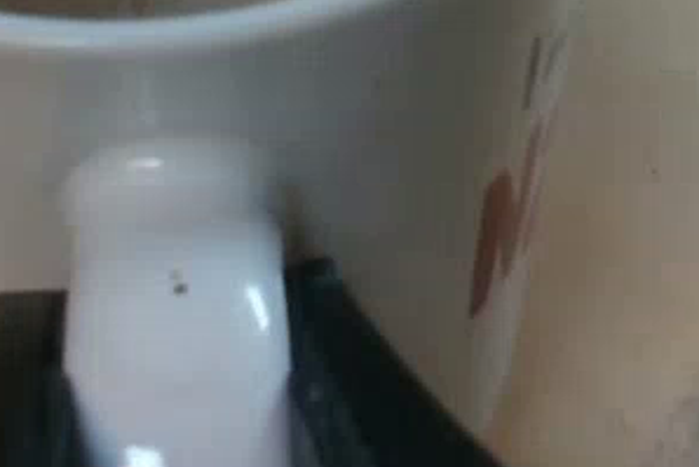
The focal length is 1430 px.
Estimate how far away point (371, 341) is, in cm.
9.6
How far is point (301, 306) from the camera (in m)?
0.102
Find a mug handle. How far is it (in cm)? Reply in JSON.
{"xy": [174, 327], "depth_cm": 9.8}
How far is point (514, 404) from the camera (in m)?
0.215
